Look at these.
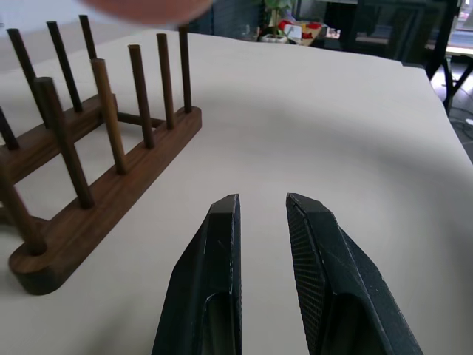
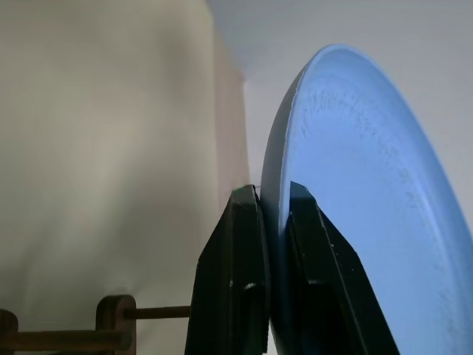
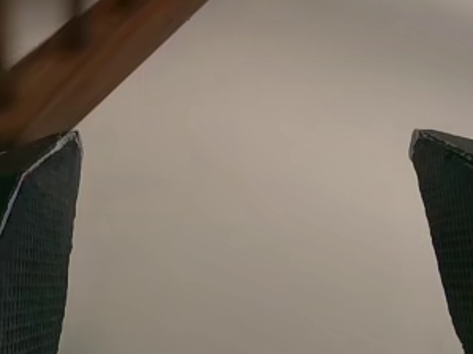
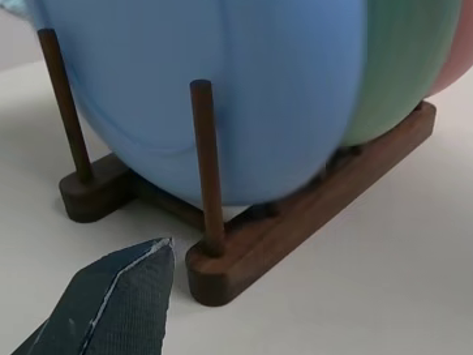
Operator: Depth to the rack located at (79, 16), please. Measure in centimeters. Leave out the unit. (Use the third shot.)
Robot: 21.2
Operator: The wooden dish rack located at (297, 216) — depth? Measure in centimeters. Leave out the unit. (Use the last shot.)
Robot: 25.4
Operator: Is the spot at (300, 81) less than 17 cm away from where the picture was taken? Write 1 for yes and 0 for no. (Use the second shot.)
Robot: 1
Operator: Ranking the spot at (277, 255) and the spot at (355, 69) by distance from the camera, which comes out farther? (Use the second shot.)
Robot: spot at (355, 69)
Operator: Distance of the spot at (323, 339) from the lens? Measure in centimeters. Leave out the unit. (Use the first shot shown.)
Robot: 6.6
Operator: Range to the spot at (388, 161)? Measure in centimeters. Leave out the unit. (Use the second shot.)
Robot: 19.2
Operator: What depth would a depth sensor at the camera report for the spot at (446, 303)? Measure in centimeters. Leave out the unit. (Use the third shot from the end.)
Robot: 18.9
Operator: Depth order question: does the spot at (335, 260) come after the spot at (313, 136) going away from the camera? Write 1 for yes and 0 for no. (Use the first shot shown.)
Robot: 0
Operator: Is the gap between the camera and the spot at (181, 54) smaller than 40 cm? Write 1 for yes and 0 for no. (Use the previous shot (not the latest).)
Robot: 1
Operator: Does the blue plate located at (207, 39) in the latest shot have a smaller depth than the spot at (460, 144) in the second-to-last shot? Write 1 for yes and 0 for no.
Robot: 0
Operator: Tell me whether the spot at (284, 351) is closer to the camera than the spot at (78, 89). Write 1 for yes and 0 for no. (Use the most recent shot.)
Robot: 1
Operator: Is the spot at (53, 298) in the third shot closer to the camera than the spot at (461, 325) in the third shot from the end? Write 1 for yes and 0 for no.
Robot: 1
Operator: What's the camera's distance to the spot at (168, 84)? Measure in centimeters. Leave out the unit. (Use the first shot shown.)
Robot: 24.8
